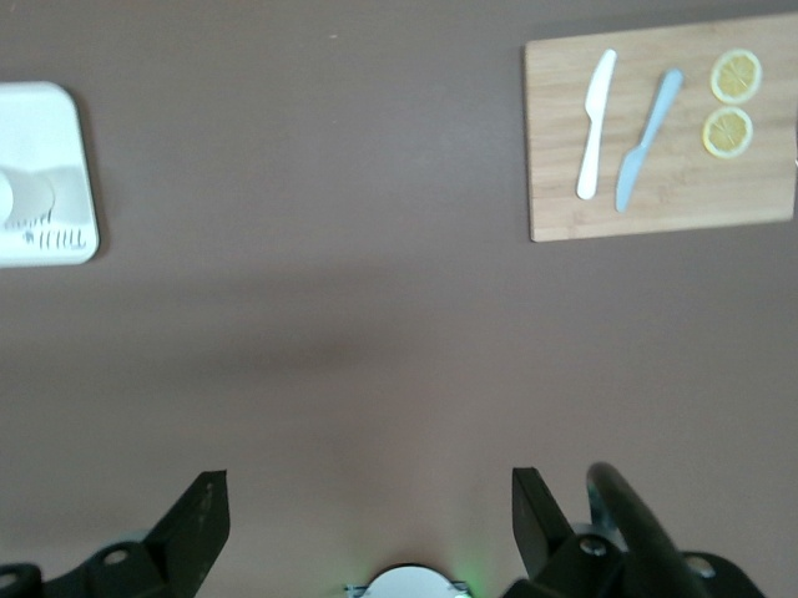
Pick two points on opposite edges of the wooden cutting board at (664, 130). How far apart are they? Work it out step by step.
Real size ≈ 24.2 cm
Edges: (656, 29), (673, 229)
Size in pixels = √((673 - 656)² + (229 - 29)²) = 201 px
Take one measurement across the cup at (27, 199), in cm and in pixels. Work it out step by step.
Real size ≈ 6.1 cm
Edges: (27, 172), (27, 221)
Size in pixels = 221 - 172 = 49 px
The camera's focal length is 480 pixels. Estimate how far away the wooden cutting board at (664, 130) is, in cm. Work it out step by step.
Depth = focal length · real size / size in pixels = 480 · 24.2 / 201 = 57.8 cm
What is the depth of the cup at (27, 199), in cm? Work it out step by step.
Depth = focal length · real size / size in pixels = 480 · 6.1 / 49 = 59.8 cm
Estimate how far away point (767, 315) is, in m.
0.651
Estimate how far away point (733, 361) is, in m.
0.665
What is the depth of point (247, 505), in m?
0.721
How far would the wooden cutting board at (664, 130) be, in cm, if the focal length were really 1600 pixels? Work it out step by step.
Depth = focal length · real size / size in pixels = 1600 · 24.2 / 201 = 192.6 cm
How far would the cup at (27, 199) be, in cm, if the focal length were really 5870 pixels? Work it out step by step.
Depth = focal length · real size / size in pixels = 5870 · 6.1 / 49 = 730.8 cm
